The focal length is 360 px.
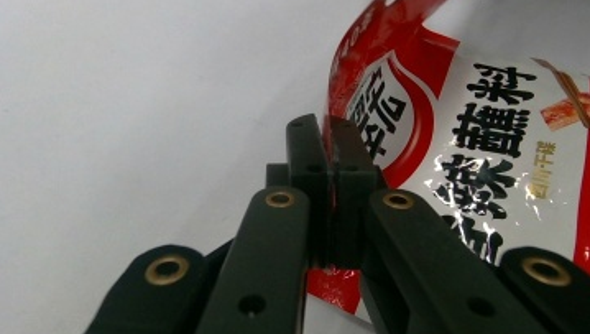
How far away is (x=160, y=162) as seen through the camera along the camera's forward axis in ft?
0.554

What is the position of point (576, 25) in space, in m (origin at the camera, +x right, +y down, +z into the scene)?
(0.157, -0.079, 0.195)

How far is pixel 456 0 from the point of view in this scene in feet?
0.701

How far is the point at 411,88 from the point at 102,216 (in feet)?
0.502

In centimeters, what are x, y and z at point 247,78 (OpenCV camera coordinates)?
(-2.6, -4.9, 19.4)

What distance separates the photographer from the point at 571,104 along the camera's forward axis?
0.488 ft

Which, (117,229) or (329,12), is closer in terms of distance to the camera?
(117,229)

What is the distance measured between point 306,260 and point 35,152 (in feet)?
0.575

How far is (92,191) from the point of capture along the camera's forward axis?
0.163 m

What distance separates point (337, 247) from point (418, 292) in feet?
0.103

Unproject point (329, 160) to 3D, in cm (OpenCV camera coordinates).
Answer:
(0.9, -0.2, 9.5)

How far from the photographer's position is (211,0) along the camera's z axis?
0.775 ft

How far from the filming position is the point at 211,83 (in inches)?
7.65

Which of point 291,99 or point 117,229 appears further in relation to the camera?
point 291,99

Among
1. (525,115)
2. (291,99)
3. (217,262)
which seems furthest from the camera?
(291,99)

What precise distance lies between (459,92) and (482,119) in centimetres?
1.8

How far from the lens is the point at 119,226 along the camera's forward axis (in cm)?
15.3

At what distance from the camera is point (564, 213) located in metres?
0.126

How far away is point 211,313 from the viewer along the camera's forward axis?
0.170ft

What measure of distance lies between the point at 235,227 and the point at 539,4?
217mm

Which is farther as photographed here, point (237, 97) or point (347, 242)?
point (237, 97)

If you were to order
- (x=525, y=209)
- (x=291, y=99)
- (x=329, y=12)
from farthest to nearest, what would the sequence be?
(x=329, y=12) > (x=291, y=99) > (x=525, y=209)

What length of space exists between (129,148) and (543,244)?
17.8 centimetres
